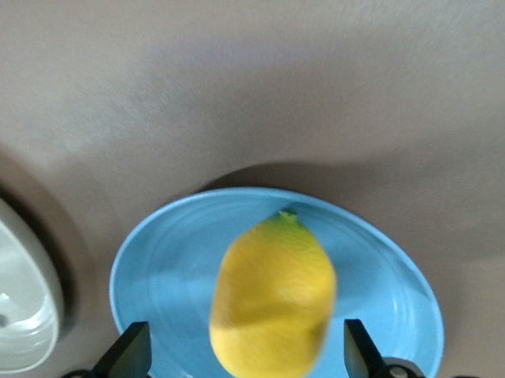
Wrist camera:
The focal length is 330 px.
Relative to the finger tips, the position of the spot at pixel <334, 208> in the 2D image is higher.
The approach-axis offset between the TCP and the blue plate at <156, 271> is 5.8 cm.
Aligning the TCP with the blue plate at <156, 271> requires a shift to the left.
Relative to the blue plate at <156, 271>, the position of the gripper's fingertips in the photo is lower.
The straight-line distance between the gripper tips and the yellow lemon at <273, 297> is 2.4 cm.
